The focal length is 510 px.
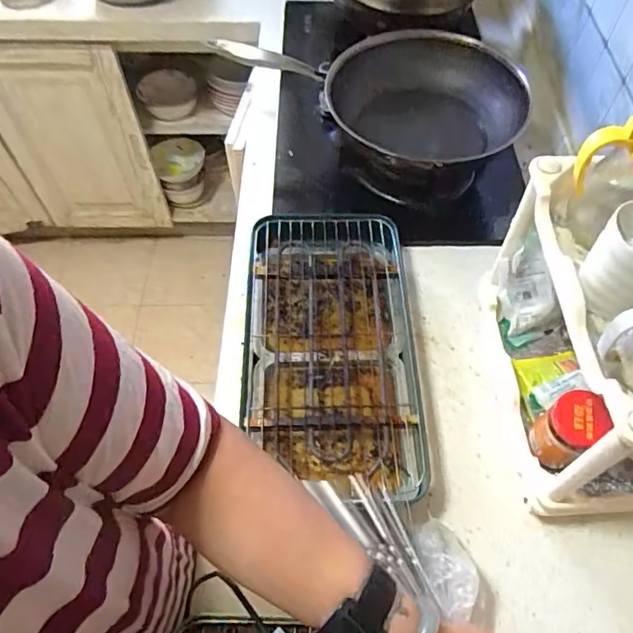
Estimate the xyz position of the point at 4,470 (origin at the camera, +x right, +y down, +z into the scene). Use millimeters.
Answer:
(-143, 72, 235)

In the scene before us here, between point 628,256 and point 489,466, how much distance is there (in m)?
0.312

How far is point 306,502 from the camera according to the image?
13.92 inches

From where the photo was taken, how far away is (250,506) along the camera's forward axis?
340 millimetres

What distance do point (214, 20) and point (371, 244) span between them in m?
0.838

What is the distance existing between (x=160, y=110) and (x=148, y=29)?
0.358m

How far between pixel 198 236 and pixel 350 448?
1519mm

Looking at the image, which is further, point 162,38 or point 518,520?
point 162,38

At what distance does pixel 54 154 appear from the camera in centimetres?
167.0

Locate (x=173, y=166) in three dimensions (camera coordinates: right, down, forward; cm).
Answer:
(-50.0, -51.7, 188.6)

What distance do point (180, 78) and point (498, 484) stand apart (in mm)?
1652

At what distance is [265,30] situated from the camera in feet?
4.770

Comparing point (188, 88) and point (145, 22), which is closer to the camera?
point (145, 22)

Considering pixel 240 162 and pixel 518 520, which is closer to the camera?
pixel 518 520

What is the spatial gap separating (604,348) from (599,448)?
0.301 feet

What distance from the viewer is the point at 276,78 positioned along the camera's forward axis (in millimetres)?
1271

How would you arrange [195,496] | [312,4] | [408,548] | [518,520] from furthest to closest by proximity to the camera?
[312,4]
[518,520]
[408,548]
[195,496]

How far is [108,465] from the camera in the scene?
30.4 cm

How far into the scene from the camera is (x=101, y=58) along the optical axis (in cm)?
145.6

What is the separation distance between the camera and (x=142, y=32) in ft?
4.460

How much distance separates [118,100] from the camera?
1560 mm

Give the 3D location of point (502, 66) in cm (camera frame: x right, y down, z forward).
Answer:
(32.8, -43.0, 92.3)

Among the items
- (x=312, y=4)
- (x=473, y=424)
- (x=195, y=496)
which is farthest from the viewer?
(x=312, y=4)
